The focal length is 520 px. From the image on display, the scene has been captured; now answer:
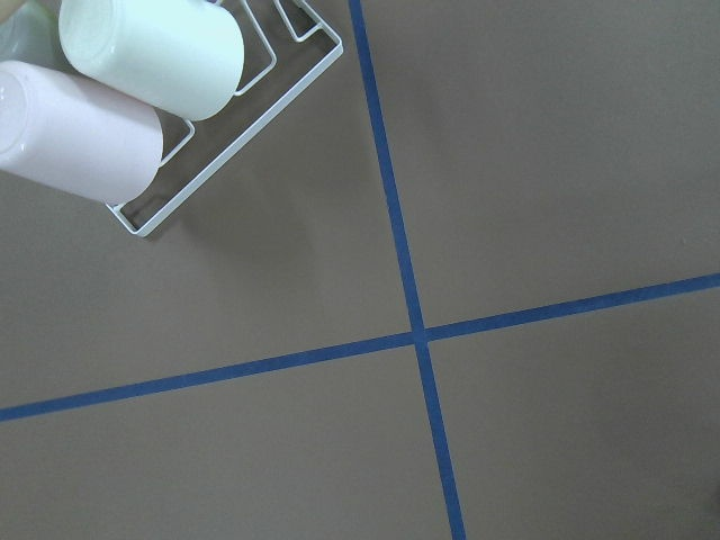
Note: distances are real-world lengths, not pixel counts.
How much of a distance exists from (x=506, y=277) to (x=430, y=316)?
0.065m

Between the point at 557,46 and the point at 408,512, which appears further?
the point at 557,46

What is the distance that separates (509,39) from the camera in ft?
1.372

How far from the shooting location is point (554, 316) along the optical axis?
1.290 ft

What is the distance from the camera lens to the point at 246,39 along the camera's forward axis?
1.424ft

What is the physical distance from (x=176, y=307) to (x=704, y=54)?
460mm

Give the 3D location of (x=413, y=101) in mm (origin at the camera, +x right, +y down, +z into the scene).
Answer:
(42, -137, 420)

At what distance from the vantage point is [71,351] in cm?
42.3

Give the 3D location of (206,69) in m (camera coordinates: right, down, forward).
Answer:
(-0.094, -0.125, 0.321)

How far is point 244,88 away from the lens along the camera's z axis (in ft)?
1.403

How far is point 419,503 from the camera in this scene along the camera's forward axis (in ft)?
1.273

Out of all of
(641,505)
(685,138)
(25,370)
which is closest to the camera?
(641,505)

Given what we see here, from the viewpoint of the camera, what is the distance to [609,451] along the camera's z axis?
1.247 feet

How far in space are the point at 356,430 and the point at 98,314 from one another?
0.228 metres

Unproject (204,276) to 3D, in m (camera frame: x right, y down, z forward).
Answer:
(-0.125, 0.003, 0.420)

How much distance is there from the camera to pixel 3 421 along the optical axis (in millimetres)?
422

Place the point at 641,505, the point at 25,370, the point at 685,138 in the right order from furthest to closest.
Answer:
1. the point at 25,370
2. the point at 685,138
3. the point at 641,505

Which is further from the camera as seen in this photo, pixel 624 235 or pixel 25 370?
pixel 25 370

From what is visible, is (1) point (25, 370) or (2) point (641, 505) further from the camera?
(1) point (25, 370)

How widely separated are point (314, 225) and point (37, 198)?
0.778ft

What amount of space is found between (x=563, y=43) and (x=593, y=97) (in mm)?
50

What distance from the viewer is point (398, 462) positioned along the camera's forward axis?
392 millimetres

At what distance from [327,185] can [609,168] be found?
0.218 metres
